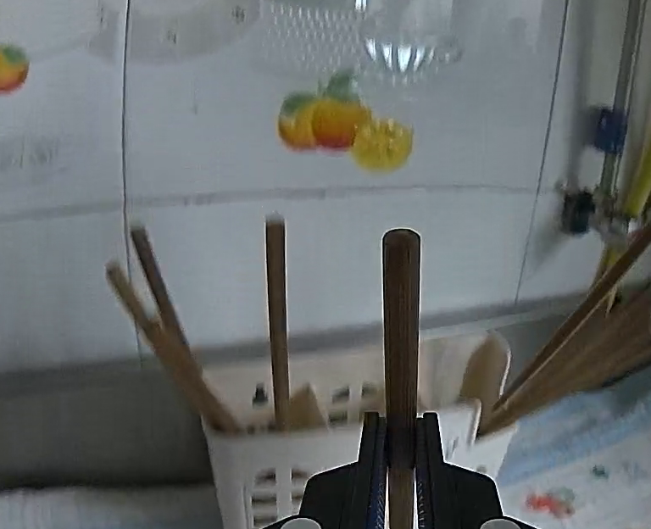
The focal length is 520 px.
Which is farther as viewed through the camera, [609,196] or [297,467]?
[609,196]

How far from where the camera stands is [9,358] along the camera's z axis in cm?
31.7

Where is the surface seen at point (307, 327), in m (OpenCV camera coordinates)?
(-0.014, 0.048, 0.396)

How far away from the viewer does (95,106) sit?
28.5 cm

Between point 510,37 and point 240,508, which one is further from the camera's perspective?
point 510,37

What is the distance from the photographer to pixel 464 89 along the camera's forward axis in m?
0.368

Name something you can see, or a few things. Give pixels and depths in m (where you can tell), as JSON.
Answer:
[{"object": "white utensil holder", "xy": [297, 478]}, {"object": "brown wooden chopstick", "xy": [400, 342], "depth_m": 0.105}]

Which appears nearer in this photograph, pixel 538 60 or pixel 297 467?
pixel 297 467

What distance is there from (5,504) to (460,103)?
1.466 feet

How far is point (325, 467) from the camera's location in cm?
26.2

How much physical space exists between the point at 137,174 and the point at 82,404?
0.160m

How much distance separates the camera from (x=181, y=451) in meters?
0.365

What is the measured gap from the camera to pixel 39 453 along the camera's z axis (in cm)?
32.3

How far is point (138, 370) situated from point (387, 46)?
278 mm

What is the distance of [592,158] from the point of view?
1.431ft

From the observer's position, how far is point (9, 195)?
28.2 cm

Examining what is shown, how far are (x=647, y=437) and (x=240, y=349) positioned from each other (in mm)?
408

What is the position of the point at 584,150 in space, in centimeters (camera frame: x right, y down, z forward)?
(23.4, -10.9, 43.0)
